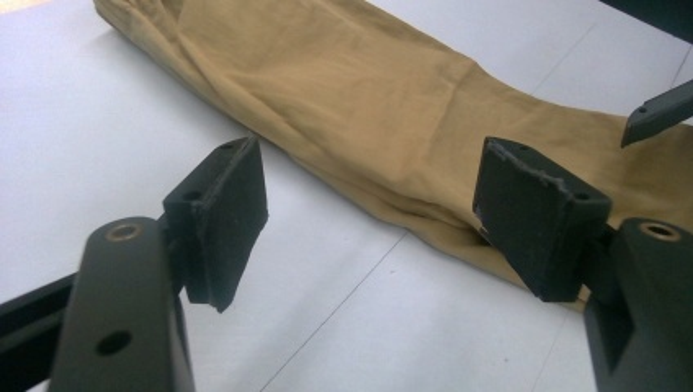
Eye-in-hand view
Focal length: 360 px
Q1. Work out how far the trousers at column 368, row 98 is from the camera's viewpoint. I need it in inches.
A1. About 9.1 inches

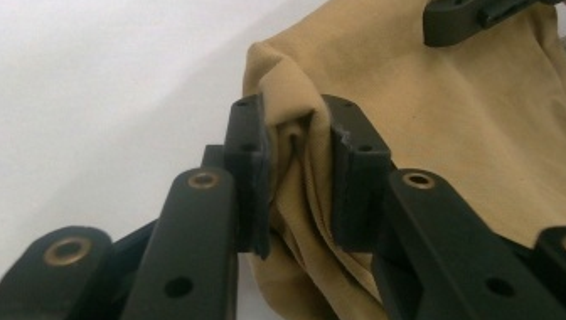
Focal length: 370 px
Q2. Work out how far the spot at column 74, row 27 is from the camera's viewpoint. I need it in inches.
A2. About 6.1 inches

